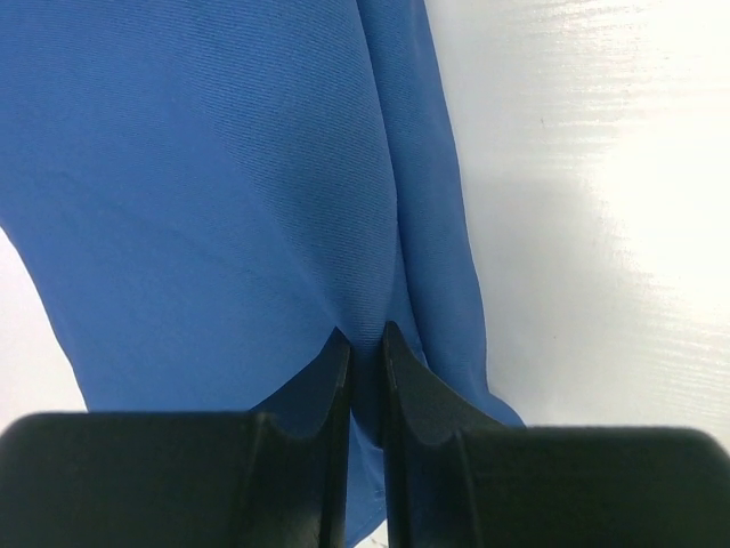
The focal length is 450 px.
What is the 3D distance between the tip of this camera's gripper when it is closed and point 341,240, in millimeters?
40

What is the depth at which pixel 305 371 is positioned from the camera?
105 mm

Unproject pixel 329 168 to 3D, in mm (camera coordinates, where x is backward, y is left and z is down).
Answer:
(-122, 12, -30)

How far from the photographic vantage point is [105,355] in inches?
9.01

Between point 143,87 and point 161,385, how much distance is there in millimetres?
139

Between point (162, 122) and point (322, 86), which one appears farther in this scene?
point (162, 122)

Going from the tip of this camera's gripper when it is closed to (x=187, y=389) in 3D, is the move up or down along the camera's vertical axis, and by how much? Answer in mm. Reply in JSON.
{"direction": "down", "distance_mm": 35}

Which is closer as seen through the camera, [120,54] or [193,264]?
[120,54]

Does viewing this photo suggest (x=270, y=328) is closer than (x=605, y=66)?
No

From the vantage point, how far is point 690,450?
0.108 feet

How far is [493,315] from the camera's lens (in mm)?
192

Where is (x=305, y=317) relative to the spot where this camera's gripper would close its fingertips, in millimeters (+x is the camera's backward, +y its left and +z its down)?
(-27, 26, -4)

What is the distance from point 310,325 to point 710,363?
152 millimetres

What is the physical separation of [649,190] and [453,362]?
0.092 meters

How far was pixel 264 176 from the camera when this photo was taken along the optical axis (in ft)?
0.395

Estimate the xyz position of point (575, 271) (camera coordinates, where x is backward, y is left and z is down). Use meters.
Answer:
(-0.172, -0.079, -0.002)

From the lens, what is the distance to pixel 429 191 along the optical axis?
15.3cm

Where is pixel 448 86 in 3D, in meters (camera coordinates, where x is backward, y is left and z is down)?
(-0.169, -0.029, -0.073)

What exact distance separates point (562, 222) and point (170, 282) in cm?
16.5

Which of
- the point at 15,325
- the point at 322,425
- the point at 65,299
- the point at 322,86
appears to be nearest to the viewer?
the point at 322,425

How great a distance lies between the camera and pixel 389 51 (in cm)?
14.1

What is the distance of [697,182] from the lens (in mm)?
148

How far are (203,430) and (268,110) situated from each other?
10.0 centimetres

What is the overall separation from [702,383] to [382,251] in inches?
5.38

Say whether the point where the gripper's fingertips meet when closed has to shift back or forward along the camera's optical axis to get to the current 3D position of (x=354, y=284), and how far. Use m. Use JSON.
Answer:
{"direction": "back", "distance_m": 0.022}

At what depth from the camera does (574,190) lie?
0.163m

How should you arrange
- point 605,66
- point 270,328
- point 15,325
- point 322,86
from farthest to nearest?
point 15,325, point 270,328, point 605,66, point 322,86
